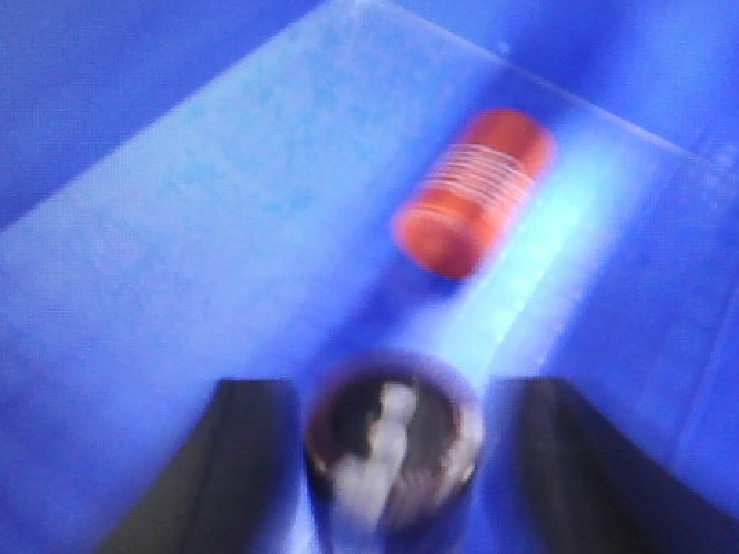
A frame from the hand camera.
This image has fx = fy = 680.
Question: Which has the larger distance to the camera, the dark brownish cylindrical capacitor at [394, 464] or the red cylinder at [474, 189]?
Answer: The red cylinder

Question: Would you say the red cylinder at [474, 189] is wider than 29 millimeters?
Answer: Yep

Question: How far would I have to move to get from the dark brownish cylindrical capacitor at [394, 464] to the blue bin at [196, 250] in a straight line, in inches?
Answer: About 9.4 inches

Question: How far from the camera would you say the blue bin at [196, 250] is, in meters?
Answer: About 0.332 meters

